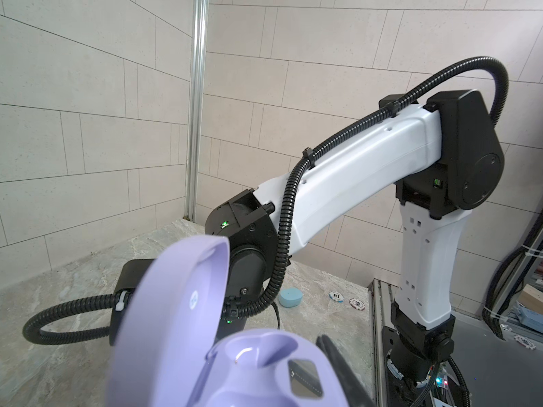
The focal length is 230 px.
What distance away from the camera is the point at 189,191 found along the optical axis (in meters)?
0.914

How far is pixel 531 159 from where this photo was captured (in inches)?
21.71

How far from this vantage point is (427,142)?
22.4 cm

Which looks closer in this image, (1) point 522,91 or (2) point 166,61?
(1) point 522,91

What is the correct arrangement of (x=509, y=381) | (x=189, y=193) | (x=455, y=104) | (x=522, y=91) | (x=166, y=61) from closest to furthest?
(x=455, y=104) < (x=509, y=381) < (x=522, y=91) < (x=166, y=61) < (x=189, y=193)

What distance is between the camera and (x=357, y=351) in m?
0.461

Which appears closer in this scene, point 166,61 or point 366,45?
point 366,45

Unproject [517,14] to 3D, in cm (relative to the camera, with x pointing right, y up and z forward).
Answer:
(52.3, 37.4, 52.2)

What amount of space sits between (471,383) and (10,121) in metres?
1.002

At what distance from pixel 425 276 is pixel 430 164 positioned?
6.53 inches

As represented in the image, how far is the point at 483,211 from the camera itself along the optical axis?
60.0 cm

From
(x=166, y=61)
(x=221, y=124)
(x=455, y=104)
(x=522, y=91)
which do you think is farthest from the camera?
(x=221, y=124)

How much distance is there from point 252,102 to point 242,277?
694 millimetres

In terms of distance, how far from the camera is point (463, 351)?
0.511m

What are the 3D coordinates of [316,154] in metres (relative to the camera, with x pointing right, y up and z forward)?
(0.042, 0.041, 0.217)

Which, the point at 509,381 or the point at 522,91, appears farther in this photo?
the point at 522,91

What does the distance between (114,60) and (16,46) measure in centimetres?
17.9

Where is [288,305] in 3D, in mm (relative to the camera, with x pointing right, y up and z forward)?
(39, -231, 538)

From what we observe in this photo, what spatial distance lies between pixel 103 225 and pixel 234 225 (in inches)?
24.63

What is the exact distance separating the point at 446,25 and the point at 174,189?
35.17 inches

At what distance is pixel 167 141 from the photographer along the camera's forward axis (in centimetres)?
77.3

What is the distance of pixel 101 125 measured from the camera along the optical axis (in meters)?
0.573

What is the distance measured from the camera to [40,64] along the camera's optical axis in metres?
0.448
